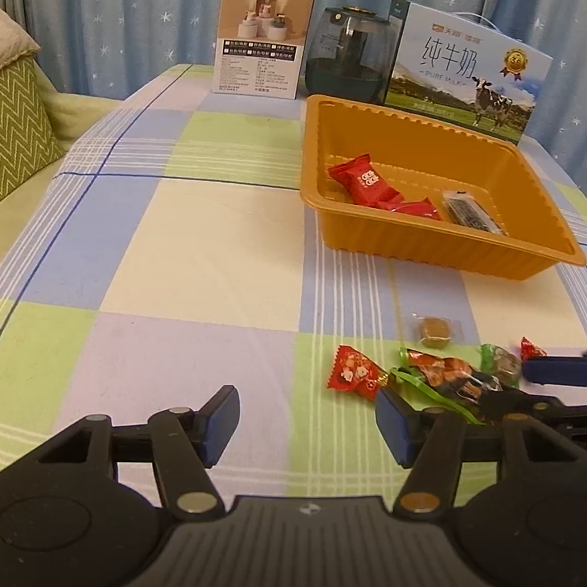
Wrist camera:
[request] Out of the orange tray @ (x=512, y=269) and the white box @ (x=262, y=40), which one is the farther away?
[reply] The white box.
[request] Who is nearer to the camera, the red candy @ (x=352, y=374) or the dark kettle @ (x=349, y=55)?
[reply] I'd say the red candy.
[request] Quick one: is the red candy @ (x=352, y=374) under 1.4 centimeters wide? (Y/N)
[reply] N
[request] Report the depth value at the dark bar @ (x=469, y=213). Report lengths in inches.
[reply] It's 14.5 inches away.
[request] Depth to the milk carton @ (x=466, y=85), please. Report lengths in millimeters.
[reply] Roughly 524 millimeters from the viewpoint.
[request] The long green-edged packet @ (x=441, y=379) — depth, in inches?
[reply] It's 9.3 inches away.
